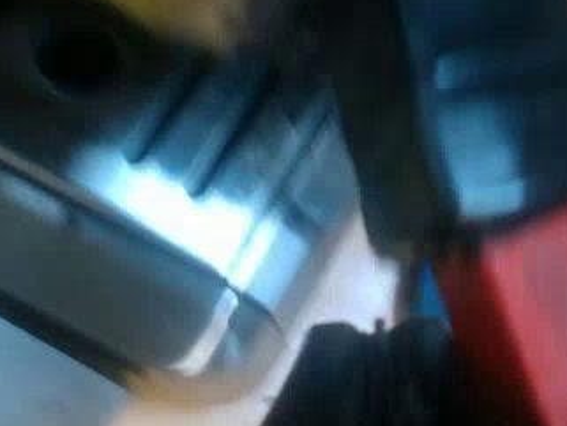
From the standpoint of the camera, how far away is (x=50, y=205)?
0.781 ft

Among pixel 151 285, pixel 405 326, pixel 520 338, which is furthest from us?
pixel 151 285

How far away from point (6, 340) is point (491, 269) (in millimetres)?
164

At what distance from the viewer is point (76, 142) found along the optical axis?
239mm

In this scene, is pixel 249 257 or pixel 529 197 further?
pixel 249 257

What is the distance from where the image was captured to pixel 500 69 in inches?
3.81

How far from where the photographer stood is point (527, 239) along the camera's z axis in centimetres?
9.3

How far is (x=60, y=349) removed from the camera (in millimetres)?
238

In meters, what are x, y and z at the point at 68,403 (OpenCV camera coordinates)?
(-0.046, 0.041, 0.235)

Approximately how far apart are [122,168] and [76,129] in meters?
0.013

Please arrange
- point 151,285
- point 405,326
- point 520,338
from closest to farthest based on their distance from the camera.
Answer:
1. point 520,338
2. point 405,326
3. point 151,285

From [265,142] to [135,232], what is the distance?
0.036 metres

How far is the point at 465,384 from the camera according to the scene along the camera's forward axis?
99 mm

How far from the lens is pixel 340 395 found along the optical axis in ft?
0.322

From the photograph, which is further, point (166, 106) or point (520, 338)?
point (166, 106)

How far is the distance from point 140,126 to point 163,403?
8.0 cm

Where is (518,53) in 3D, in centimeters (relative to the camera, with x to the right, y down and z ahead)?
(2.2, -1.5, 9.7)

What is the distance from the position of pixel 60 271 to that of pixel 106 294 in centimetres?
1.1

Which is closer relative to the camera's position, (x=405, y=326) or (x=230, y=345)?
(x=405, y=326)

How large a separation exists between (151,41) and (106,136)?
0.025m

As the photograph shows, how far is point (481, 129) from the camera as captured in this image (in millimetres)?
95

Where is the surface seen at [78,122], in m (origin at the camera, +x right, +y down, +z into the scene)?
(-0.045, -0.020, 0.240)

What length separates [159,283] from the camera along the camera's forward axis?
0.779ft
